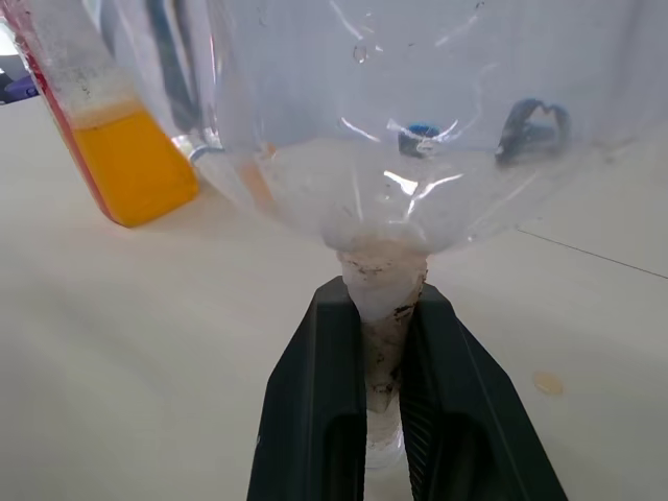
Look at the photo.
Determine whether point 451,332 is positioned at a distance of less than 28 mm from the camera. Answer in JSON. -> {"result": false}
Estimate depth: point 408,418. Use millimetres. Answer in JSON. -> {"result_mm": 71}
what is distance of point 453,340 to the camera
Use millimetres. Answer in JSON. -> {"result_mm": 68}
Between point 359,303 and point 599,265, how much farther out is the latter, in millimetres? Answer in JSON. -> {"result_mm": 113}
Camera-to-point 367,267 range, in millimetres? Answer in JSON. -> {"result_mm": 67}
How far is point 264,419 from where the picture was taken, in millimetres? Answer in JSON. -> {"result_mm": 60}
